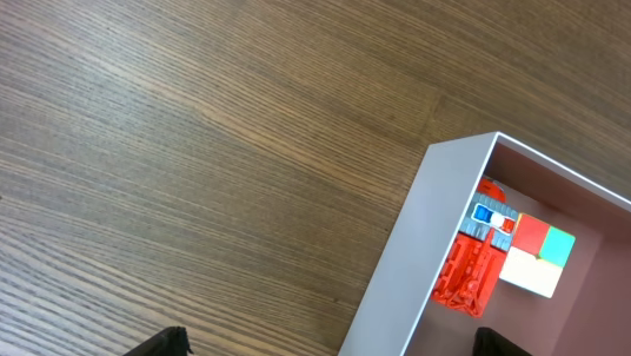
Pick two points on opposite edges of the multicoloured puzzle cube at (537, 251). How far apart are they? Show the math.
True size ≈ 4.7 cm
Edge pixels: (523, 287), (548, 225)
Size in the image = √((548 - 523)² + (287 - 225)²) = 67 px
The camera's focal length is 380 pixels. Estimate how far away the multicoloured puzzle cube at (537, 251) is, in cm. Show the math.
Depth = focal length × true size / size in the image = 380 × 4.7 / 67 = 26.7 cm
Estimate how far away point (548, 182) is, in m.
0.263
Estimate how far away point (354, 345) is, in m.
0.277
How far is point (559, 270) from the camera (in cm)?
27.4
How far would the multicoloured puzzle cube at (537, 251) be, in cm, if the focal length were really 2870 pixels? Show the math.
Depth = focal length × true size / size in the image = 2870 × 4.7 / 67 = 201.3 cm
